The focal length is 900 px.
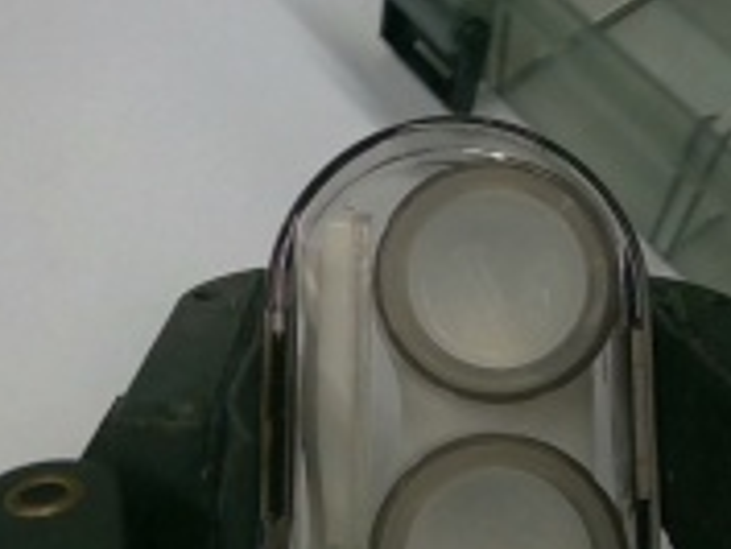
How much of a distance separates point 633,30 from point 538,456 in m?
0.139

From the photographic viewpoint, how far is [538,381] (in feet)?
0.264

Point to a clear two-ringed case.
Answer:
[452, 423]

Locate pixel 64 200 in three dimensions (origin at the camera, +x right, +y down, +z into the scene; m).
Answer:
(-0.061, -0.015, 0.182)

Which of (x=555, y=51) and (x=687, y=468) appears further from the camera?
(x=555, y=51)

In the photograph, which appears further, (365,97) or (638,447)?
(365,97)

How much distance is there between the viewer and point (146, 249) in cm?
17.6

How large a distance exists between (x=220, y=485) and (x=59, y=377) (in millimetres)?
105

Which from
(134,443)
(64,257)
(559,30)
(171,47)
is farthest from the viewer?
(171,47)

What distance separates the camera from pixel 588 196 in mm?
83

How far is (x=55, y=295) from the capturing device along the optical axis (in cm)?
17.2

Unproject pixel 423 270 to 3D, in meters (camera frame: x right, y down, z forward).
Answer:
(0.005, 0.000, 0.082)

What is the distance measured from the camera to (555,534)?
77 mm

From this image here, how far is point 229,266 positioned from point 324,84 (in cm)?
4.6

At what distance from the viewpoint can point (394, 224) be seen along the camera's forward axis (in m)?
0.083

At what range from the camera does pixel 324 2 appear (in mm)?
202

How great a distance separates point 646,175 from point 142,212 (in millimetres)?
96

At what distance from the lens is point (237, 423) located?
0.076 metres
